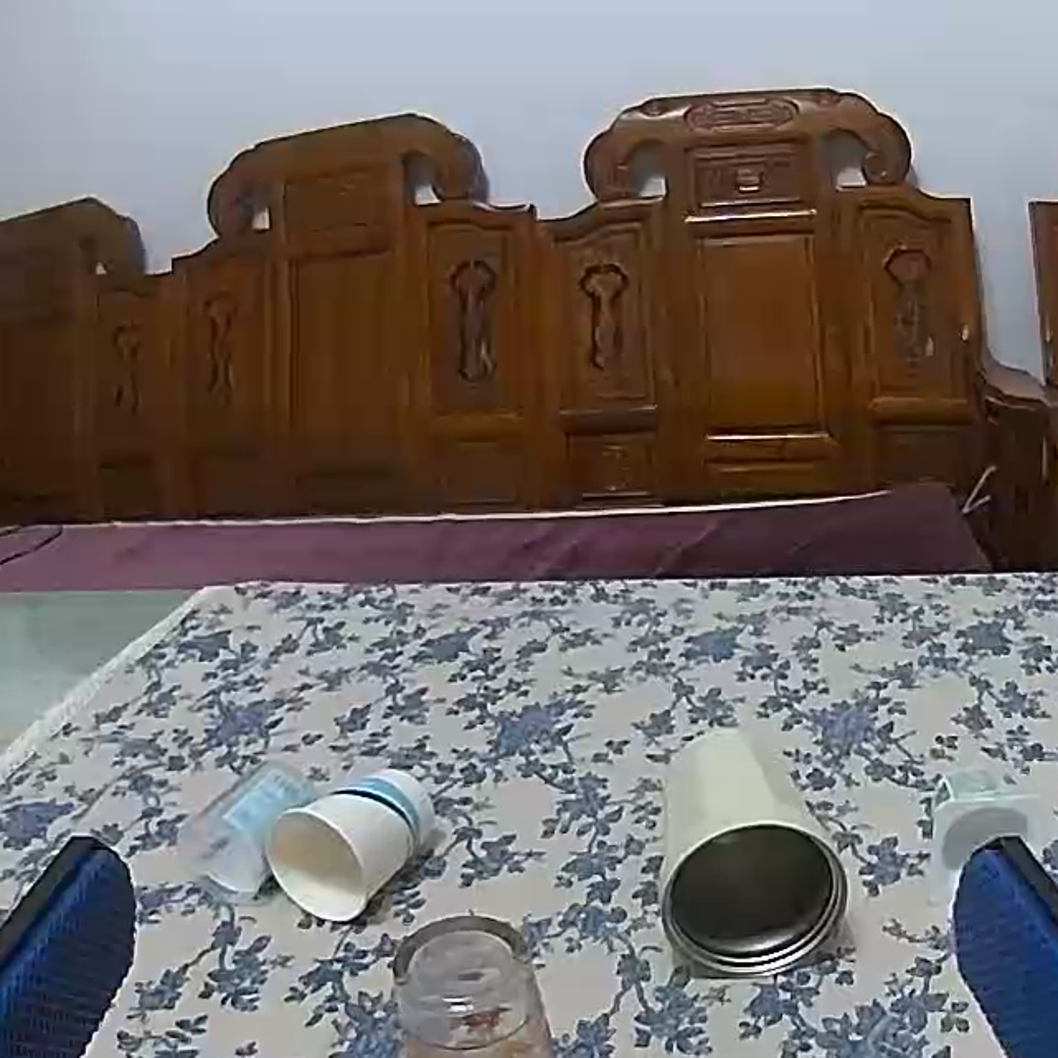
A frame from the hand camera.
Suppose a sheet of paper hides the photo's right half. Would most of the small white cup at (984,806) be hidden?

yes

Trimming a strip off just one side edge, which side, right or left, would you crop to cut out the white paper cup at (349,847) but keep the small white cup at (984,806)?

left

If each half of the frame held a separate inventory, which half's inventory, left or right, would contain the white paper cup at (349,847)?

left

